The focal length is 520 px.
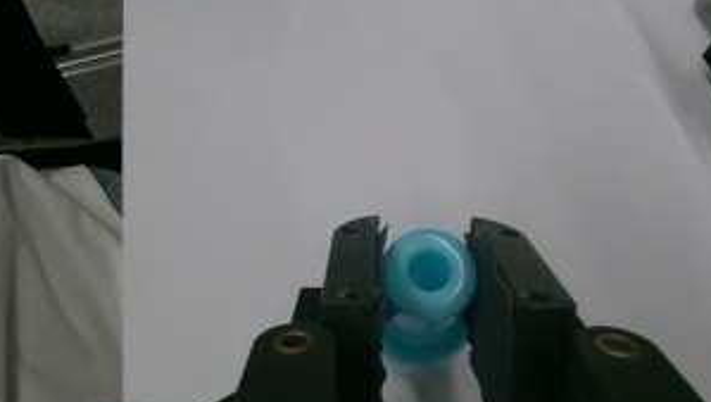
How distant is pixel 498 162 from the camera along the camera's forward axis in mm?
150

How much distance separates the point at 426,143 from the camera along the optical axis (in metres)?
0.156

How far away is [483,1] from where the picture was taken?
0.590 ft

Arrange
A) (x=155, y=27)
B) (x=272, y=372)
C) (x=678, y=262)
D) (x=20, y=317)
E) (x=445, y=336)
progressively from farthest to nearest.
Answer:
1. (x=155, y=27)
2. (x=20, y=317)
3. (x=678, y=262)
4. (x=445, y=336)
5. (x=272, y=372)

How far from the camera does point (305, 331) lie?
71 millimetres

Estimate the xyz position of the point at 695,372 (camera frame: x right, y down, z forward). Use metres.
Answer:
(0.080, 0.040, 0.117)

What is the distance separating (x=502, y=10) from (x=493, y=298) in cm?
13.0

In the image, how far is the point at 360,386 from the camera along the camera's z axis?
0.073 m

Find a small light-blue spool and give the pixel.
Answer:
(422,286)

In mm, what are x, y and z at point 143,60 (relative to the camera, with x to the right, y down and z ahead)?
(-75, -50, 188)

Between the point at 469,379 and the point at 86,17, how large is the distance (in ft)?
3.760

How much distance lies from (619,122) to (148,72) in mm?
156

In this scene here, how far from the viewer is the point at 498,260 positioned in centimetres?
8.1

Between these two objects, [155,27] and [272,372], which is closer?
[272,372]

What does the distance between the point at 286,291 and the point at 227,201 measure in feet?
0.116

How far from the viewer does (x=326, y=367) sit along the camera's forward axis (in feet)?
0.208

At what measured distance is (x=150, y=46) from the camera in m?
0.191

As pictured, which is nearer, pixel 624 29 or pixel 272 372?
pixel 272 372
